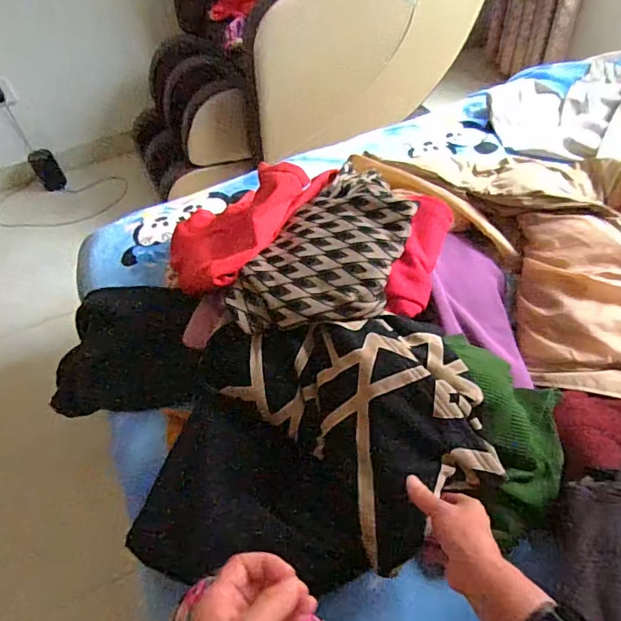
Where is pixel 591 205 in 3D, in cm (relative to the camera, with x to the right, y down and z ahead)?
(43.0, -16.1, 72.5)

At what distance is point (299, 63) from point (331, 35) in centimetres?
11.3

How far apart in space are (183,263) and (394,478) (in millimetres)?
520

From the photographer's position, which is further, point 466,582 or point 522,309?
point 522,309

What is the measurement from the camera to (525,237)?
0.74 meters

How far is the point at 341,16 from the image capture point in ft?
4.17

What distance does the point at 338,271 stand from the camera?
2.087ft

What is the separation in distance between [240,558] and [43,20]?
198.4 centimetres

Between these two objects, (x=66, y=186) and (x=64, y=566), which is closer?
(x=64, y=566)

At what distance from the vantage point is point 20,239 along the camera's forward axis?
1761mm

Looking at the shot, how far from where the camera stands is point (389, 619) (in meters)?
0.55

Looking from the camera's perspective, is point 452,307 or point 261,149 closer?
point 452,307

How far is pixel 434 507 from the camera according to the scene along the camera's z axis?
488 millimetres

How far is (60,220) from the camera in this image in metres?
1.88

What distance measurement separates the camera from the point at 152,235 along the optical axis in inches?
38.69

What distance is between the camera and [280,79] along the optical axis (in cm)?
130.8

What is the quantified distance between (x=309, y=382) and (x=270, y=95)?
3.215 feet

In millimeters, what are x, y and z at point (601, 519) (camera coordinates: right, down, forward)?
(294, 211, 490)

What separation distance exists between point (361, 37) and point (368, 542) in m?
1.29

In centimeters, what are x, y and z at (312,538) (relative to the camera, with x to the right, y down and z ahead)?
(0.3, 26.9, 58.7)

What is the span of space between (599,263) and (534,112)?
0.55 meters

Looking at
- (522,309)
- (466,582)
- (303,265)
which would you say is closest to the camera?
(466,582)

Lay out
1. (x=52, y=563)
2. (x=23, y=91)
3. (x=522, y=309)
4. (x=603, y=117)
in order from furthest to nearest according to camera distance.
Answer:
(x=23, y=91), (x=52, y=563), (x=603, y=117), (x=522, y=309)
